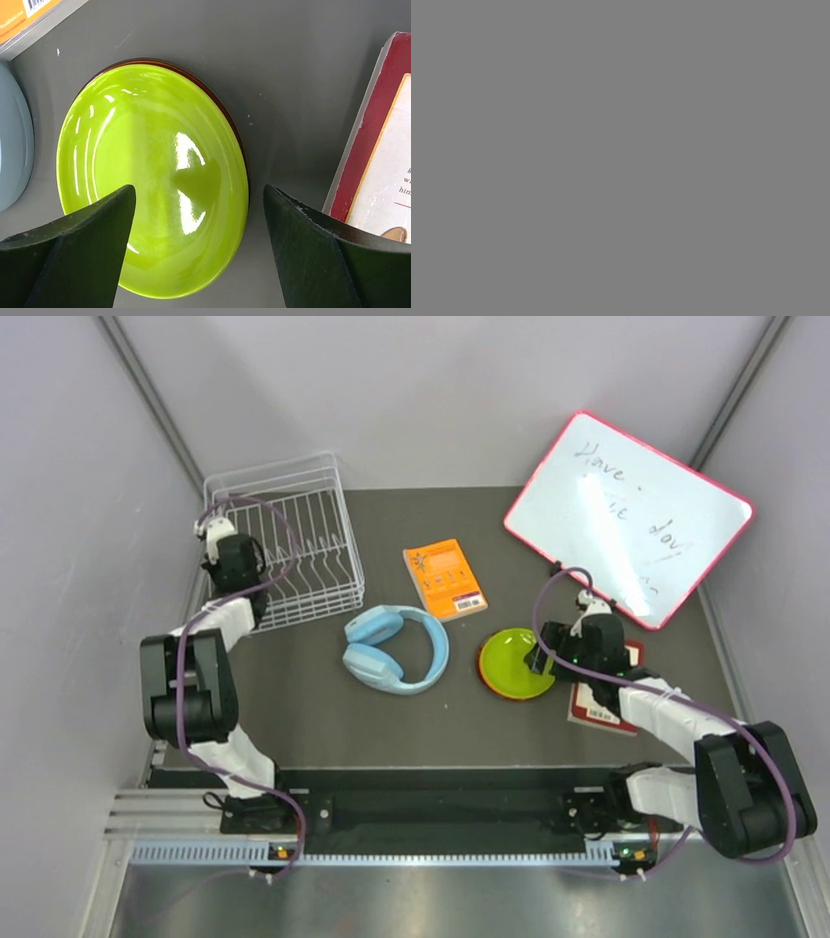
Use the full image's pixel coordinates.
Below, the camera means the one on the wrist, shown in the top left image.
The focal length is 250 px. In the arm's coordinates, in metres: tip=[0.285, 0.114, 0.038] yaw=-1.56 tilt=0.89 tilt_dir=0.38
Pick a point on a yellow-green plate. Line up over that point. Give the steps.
Yellow-green plate: at (151, 176)
Where the gripper would land: (204, 187)
Offset right in the image ≈ -0.041 m
Offset up in the image ≈ 0.004 m
Image right, in the arm's axes = (cos(yaw), sin(yaw)) = (cos(-1.56), sin(-1.56)) = (0.011, -1.000)
Image up, in the arm's axes = (-sin(yaw), cos(yaw)) = (1.000, 0.011)
Move = offset right · image right + offset up · image up = -0.041 · (0.011, -1.000) + 0.004 · (1.000, 0.011) = (0.004, 0.041) m
Target = tip + move = (0.285, 0.114) + (0.004, 0.041) = (0.289, 0.155) m
Distance to move = √(0.004² + 0.041²) = 0.041 m
Lined up to begin with (within 0.02 m)? 0.041 ≥ 0.02, so no
